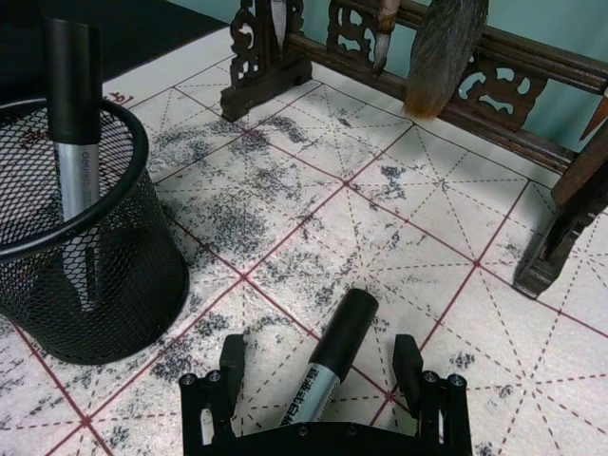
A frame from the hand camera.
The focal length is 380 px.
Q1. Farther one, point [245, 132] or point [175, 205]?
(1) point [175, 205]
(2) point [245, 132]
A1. (2) point [245, 132]

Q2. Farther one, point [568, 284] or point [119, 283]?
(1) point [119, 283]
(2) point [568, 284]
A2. (2) point [568, 284]

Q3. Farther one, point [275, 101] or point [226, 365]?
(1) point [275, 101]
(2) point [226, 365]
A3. (1) point [275, 101]

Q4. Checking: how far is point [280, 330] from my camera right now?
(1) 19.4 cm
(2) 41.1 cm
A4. (1) 19.4 cm

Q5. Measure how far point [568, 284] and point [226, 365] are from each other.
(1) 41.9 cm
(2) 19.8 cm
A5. (2) 19.8 cm

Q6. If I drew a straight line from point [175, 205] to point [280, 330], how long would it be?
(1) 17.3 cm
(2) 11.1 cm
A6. (2) 11.1 cm

